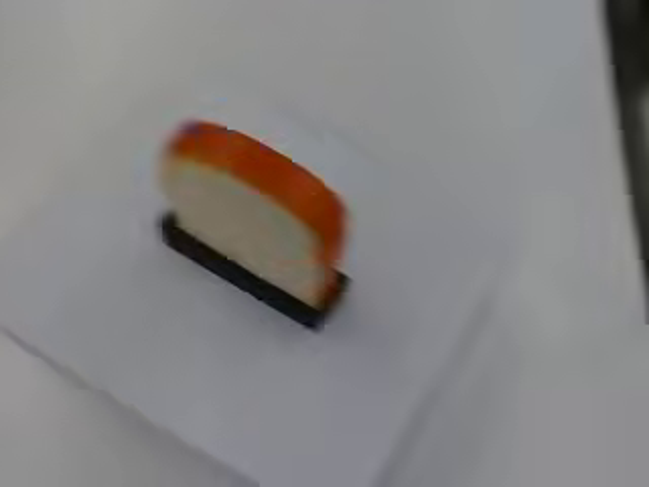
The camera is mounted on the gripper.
sensor-to-box at (x=254, y=386) distance: 0.332 m
the spot at (x=151, y=459) camera distance: 0.324 m
the spot at (x=94, y=226) range from camera: 0.340 m
the spot at (x=532, y=246) observed depth: 0.378 m
